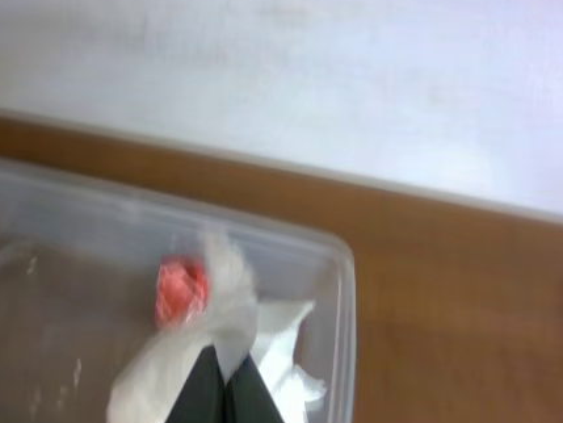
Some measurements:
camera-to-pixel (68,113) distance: 44.7 cm.
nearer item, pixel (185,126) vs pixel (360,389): Pixel (360,389).
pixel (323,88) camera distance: 40.4 cm.
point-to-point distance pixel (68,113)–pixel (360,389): 40.4 cm.
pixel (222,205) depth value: 43.8 cm.
